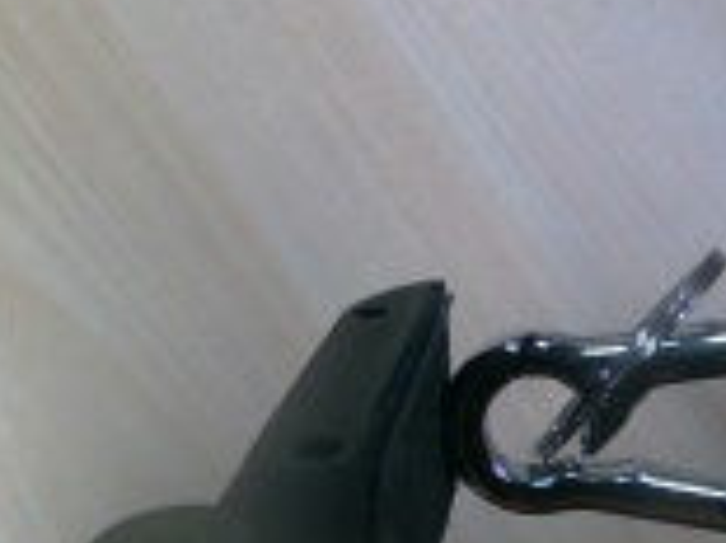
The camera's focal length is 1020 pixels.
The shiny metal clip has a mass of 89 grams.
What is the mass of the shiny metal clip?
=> 89 grams
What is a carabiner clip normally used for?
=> It is used to quickly fasten or hang things together, such as keys, straps or ropes.
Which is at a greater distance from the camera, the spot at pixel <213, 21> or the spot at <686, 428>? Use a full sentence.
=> Of the spot at pixel <213, 21> and the spot at <686, 428>, the one with the larger depth is the spot at pixel <213, 21>.
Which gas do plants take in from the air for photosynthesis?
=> Carbon dioxide
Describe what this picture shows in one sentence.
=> A shiny dark metal clip with a thin metal ring through it lies on a pale, wood-grained surface, next to a dark gripper-like part at the bottom.
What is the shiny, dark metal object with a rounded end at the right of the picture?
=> A carabiner-style clip
